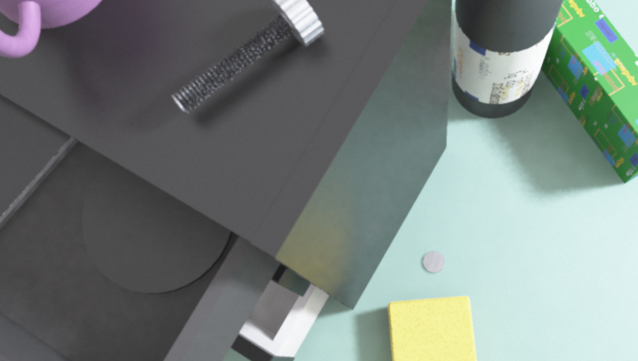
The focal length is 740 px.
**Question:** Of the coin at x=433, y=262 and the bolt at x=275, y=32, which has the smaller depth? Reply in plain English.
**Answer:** Closer: the bolt

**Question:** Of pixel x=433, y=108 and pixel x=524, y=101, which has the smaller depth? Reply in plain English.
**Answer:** Closer: pixel x=433, y=108

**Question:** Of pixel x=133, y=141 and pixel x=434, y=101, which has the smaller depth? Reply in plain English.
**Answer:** Closer: pixel x=133, y=141

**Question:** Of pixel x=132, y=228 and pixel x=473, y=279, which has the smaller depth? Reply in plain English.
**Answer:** Closer: pixel x=132, y=228

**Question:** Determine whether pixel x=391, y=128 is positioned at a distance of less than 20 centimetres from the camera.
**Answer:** no

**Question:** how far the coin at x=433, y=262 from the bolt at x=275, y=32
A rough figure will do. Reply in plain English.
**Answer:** I'd say 36 centimetres.

